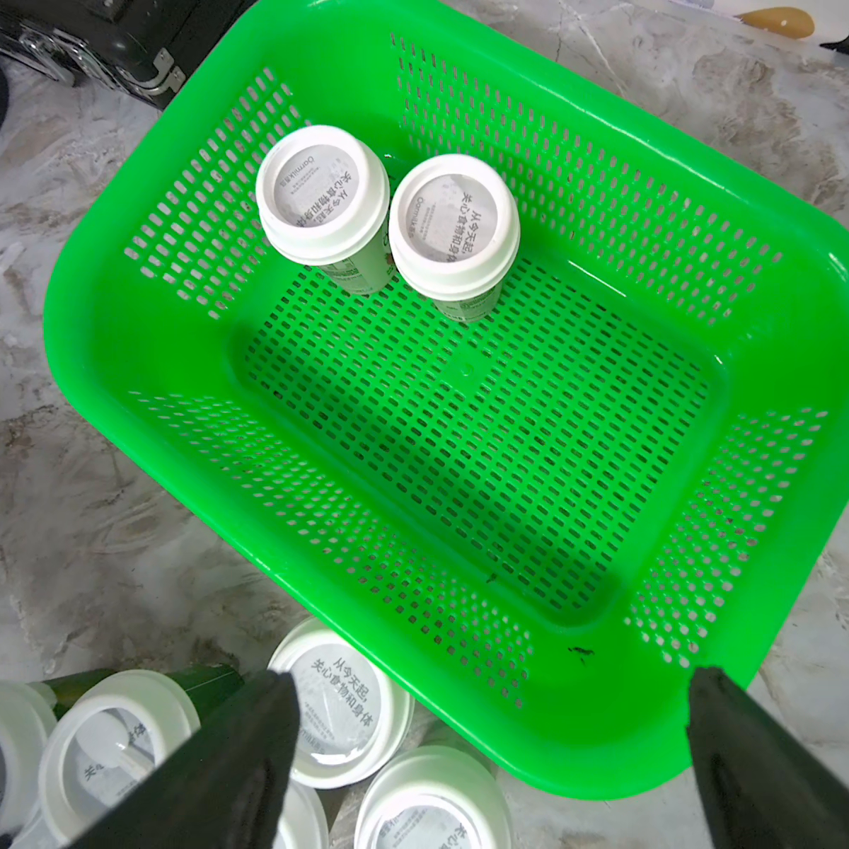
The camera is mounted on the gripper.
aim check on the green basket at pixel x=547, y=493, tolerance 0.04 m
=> Nope.
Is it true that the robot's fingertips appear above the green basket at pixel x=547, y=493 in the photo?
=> Nope.
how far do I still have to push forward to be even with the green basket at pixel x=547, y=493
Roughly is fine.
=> Roughly 0.19 m.
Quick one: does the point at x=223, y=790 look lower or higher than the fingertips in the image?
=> Lower.
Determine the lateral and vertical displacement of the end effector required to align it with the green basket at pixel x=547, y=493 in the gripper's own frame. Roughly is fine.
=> 0.03 m to the right, then 0.08 m down.
